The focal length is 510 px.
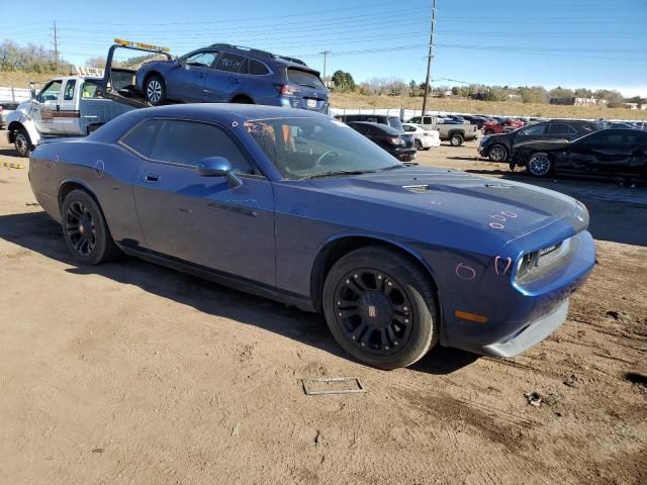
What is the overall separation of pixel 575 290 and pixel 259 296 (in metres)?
2.28

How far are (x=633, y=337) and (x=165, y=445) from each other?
3273mm

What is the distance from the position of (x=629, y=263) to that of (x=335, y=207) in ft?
13.6

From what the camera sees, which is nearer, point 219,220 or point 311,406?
point 311,406

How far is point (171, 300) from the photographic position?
4234mm

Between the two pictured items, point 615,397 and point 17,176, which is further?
point 17,176

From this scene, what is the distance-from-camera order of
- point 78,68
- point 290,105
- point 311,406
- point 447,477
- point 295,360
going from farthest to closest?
point 78,68, point 290,105, point 295,360, point 311,406, point 447,477

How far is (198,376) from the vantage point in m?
3.08

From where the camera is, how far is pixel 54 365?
3.18m

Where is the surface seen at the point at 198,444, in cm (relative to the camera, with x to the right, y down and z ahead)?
(-60, 97, 247)

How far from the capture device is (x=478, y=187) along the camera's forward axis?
3.56 meters

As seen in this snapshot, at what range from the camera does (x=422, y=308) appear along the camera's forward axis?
2924 mm

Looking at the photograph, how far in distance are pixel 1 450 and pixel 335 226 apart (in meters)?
2.06

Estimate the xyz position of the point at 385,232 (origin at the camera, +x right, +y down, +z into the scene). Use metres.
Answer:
(0.36, -0.06, 3.00)

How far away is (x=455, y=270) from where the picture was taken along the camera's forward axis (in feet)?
9.11

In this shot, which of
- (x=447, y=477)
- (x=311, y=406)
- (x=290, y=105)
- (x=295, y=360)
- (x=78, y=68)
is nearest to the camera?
(x=447, y=477)

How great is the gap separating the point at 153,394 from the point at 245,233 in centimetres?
125

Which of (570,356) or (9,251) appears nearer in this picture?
(570,356)

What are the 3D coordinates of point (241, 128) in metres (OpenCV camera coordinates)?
(-0.61, -0.85, 3.81)

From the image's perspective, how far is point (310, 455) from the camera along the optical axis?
7.93 feet

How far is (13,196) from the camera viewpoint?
8.38 m

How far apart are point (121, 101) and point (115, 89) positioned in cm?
132

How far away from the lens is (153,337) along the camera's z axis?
11.7 ft
